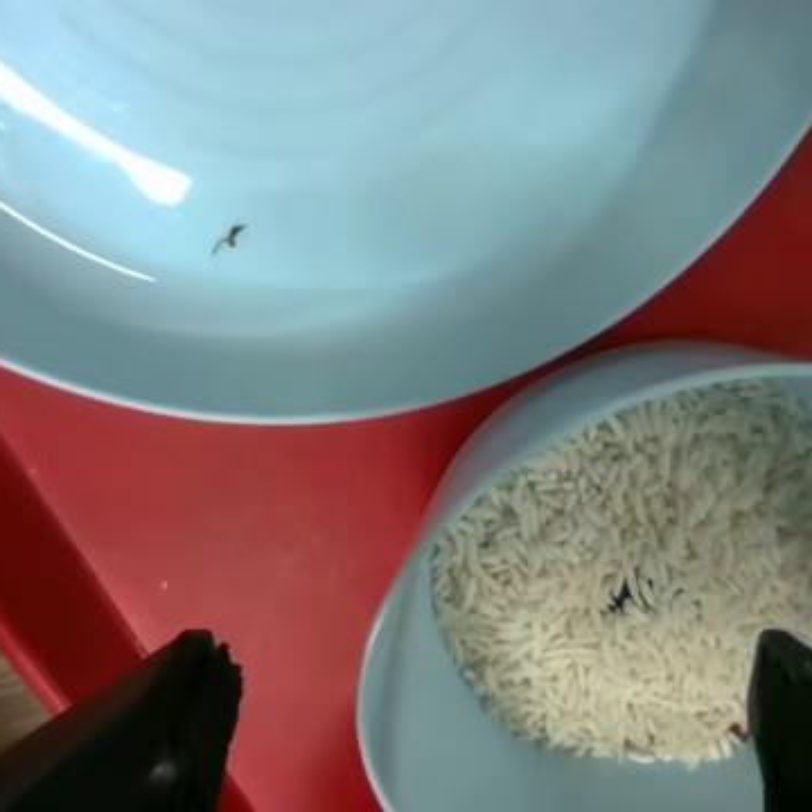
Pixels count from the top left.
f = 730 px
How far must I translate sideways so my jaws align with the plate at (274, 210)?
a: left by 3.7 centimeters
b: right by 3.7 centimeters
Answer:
a
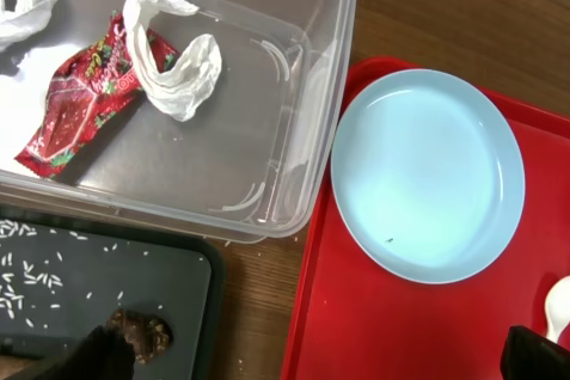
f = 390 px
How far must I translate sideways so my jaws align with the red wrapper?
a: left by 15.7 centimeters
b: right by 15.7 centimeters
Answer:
a
